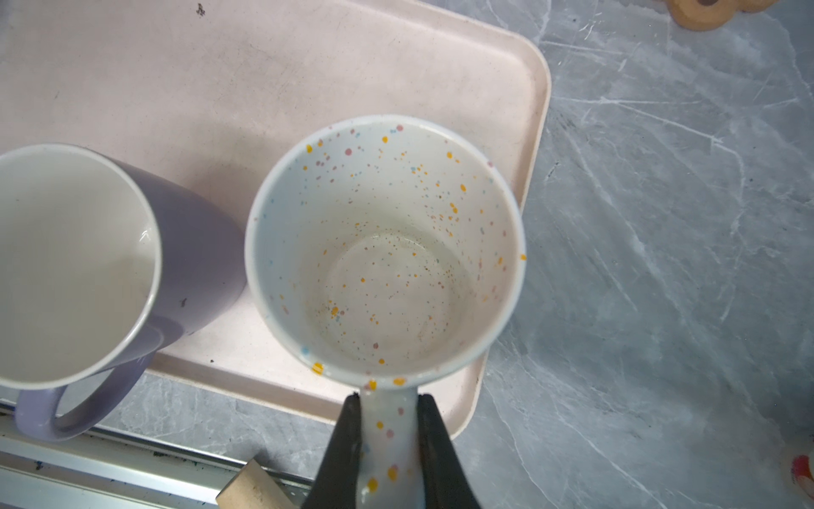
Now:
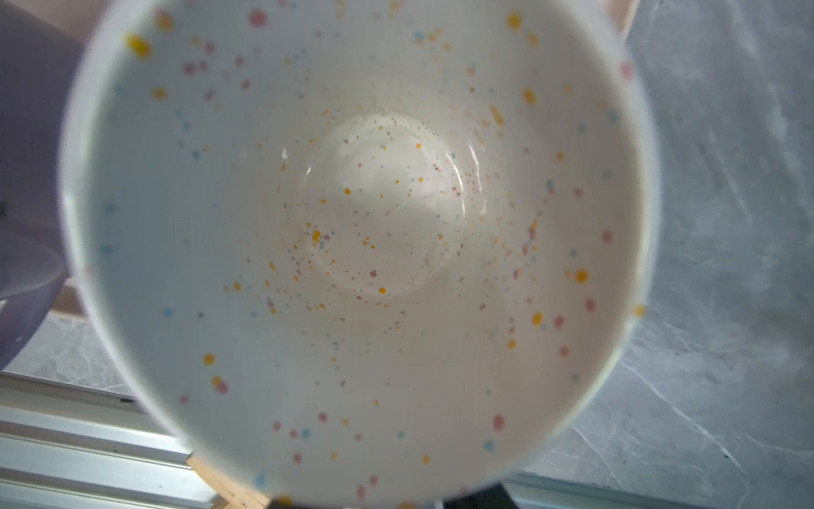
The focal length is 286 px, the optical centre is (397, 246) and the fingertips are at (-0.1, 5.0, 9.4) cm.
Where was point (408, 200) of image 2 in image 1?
[406, 289]
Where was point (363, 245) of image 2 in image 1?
[370, 321]
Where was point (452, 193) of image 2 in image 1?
[438, 286]
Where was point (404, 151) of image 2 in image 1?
[404, 256]
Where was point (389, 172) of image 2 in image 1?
[393, 269]
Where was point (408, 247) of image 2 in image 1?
[405, 324]
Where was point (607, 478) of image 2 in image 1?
out of view
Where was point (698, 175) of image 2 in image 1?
[593, 278]
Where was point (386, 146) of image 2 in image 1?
[392, 253]
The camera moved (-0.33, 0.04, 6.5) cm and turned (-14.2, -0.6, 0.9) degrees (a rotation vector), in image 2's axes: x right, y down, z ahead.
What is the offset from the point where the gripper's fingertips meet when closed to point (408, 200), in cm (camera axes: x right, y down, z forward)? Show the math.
In image 1: (406, 289)
Lens distortion: small, but non-square pixels can throw off triangulation
Estimated depth: about 12.5 cm
Right of the camera = (x - centre x) * depth / focal length = (408 - 397) * 12.5 / 286 = 0.5 cm
Down from the camera = (y - centre y) * depth / focal length = (200 - 246) * 12.5 / 286 = -2.0 cm
Offset = (right, down, depth) - fingertips = (0.5, -2.0, 12.5) - (-0.1, 5.0, 9.4) = (0.6, -7.0, 3.1) cm
Between the fingers? no
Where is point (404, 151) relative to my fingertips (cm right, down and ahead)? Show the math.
In image 1: (404, 256)
Lens distortion: small, but non-square pixels can throw off triangulation
Estimated depth: about 12.1 cm
Right of the camera: about 0.3 cm
Down from the camera: about -3.8 cm
Offset = (right, down, depth) - fingertips = (0.3, -3.8, 12.1) - (-0.1, 5.0, 9.4) = (0.4, -8.8, 2.7) cm
Between the fingers? no
